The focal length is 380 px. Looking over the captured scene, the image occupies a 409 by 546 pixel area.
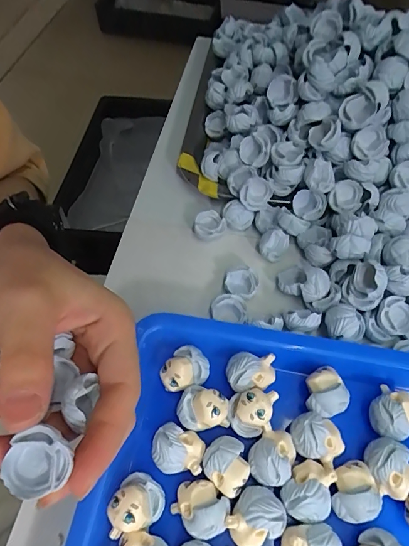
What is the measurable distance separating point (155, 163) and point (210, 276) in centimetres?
12.3

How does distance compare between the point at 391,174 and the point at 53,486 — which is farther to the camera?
the point at 391,174

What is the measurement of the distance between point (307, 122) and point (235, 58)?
0.11 metres

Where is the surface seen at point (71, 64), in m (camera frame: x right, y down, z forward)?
(-0.581, -0.906, 1.643)

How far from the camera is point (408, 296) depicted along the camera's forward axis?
23.5 cm

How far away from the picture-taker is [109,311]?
0.18 metres

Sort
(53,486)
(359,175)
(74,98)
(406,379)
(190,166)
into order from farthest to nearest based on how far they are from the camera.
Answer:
1. (74,98)
2. (190,166)
3. (359,175)
4. (406,379)
5. (53,486)

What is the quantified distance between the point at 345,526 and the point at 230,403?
0.08 metres

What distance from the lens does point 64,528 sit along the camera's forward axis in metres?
0.20

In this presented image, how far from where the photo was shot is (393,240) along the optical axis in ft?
0.81

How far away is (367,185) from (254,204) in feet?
0.26

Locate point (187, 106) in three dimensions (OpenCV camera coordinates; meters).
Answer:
(-0.016, -0.158, 0.358)

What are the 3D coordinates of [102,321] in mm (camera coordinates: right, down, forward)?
(-47, 22, 175)

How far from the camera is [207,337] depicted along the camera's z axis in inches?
9.02

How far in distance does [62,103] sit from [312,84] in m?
1.68

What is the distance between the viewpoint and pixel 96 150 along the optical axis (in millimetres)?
870

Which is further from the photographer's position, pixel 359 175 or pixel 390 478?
pixel 359 175

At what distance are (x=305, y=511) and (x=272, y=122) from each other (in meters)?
0.25

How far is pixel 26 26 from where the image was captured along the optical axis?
1642 millimetres

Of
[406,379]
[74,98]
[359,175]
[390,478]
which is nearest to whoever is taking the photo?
[390,478]

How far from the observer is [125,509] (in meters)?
0.18

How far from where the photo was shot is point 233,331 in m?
0.23
